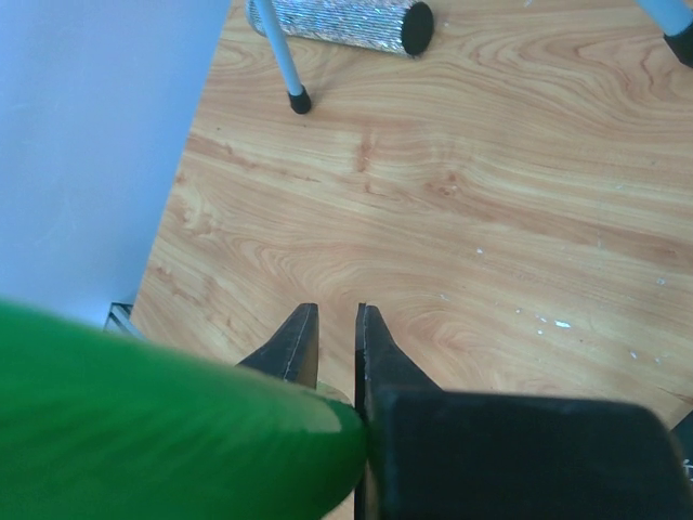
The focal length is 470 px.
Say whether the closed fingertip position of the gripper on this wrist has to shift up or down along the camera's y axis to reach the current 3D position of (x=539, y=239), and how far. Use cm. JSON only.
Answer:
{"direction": "up", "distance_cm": 2.9}

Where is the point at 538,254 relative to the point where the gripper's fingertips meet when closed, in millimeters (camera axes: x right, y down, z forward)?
(122, -21, 132)

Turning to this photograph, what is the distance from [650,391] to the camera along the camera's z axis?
232 millimetres

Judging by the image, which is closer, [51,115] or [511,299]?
[511,299]

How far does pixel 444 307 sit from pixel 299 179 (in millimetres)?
200

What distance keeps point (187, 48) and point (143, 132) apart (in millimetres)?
128

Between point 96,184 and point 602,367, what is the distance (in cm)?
59.8

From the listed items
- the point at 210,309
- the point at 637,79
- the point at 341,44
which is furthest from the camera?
the point at 210,309

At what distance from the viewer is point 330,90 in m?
0.436

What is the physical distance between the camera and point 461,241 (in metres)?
0.317

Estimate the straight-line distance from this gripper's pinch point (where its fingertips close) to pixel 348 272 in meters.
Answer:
0.233

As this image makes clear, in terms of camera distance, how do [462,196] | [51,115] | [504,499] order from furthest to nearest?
1. [51,115]
2. [462,196]
3. [504,499]

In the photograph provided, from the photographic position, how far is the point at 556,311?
268 millimetres

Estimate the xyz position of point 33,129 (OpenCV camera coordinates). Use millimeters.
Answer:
(-364, -152, 536)

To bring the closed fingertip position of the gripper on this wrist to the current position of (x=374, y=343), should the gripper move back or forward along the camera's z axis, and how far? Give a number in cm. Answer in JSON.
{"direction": "back", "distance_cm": 4.6}

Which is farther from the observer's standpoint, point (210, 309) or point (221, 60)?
point (221, 60)

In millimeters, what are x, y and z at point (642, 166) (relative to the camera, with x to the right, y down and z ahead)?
(162, -51, 251)

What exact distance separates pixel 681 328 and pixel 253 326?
1.121 ft

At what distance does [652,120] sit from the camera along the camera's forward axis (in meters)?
0.251

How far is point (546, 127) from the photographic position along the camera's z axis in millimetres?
291

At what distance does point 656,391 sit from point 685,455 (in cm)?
3.7

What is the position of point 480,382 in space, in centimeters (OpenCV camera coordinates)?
(8.4, 7.7, 29.2)

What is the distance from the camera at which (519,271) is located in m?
0.287

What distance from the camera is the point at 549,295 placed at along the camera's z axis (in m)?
0.272

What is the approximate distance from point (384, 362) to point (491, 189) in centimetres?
24.4

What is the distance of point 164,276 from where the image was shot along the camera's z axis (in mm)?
590

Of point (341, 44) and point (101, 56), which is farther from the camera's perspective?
point (101, 56)
